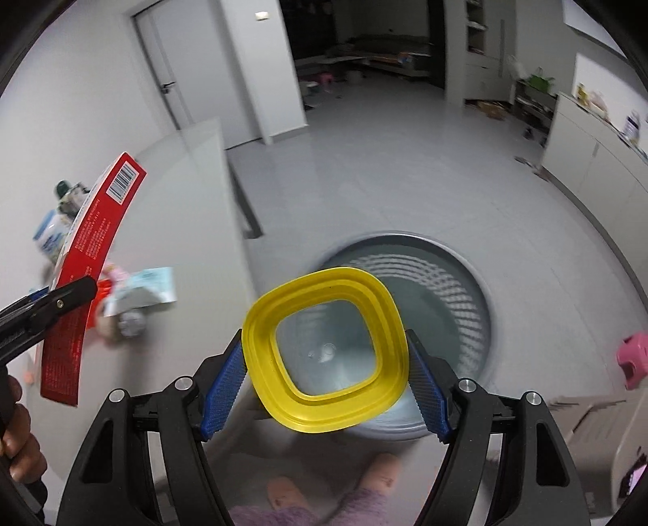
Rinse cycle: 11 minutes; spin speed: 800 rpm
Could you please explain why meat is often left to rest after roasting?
Resting helps the meat hold on to its juices when it is sliced.
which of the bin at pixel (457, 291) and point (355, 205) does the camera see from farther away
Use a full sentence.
Of the bin at pixel (457, 291) and point (355, 205), the one sitting further away is point (355, 205).
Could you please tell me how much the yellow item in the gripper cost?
I'm sorry, but the photo can't tell me what it cost.
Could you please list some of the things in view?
Gripper, yellow-rimmed item, round basket, red packaging, white table, door, cabinets, feet
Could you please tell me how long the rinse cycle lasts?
11 minutes
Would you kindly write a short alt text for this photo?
A black gripper with blue pads holds a yellow-rimmed, see-through item above a round grey basket on a pale floor.
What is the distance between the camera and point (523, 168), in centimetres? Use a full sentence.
Seen from the camera, point (523, 168) lies at a depth of 148.9 centimetres.
